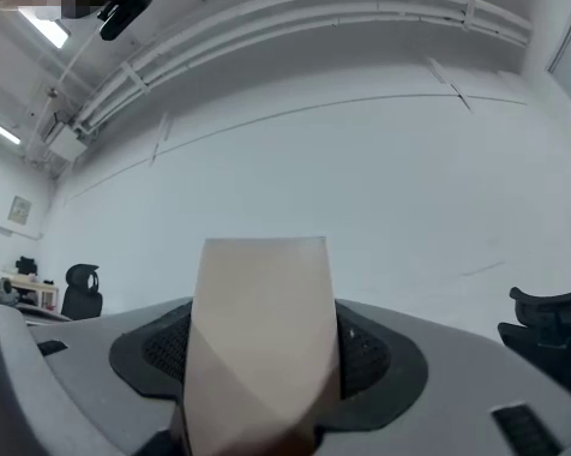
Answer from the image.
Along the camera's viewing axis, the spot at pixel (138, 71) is 90 centimeters out.
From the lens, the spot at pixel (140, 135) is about 146 centimeters away.
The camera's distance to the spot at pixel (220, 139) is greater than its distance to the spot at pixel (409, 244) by 38 centimeters.
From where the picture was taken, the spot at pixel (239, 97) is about 121 centimeters away.
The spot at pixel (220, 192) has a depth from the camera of 98 centimeters.
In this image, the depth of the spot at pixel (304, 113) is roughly 98 centimeters.
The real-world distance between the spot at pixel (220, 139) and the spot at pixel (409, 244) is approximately 123 centimeters.
